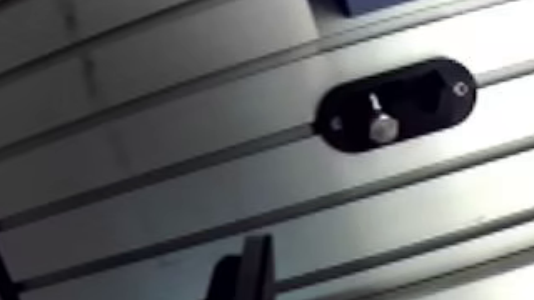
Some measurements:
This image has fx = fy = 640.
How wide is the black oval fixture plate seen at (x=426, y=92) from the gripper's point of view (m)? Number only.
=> 0.045
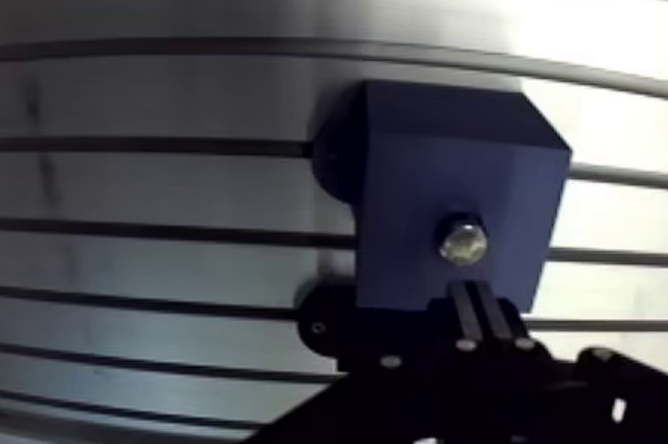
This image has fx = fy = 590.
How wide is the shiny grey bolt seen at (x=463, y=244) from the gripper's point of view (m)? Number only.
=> 0.017
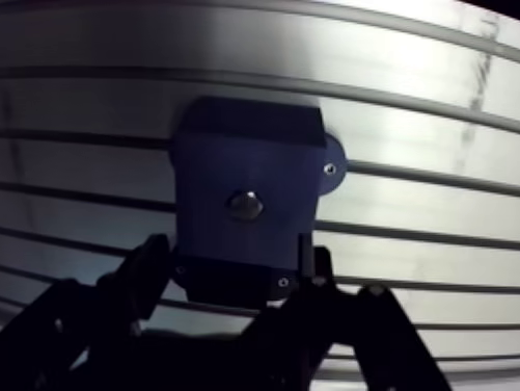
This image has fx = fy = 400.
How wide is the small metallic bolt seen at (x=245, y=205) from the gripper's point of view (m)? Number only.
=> 0.018
